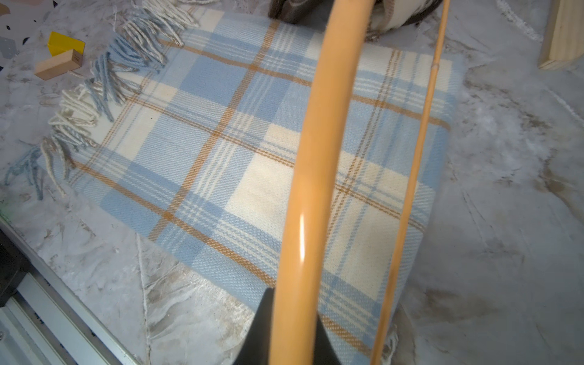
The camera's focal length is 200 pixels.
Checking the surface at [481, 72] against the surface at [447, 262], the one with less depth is the surface at [447, 262].
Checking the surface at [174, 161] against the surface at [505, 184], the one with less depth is the surface at [505, 184].
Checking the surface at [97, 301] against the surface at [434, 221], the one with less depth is the surface at [434, 221].
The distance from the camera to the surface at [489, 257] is eighteen centimetres.
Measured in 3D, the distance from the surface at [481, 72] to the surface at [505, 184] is twelve centimetres.
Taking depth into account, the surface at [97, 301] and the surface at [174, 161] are seventeen centimetres apart.
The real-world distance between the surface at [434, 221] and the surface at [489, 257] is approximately five centimetres.
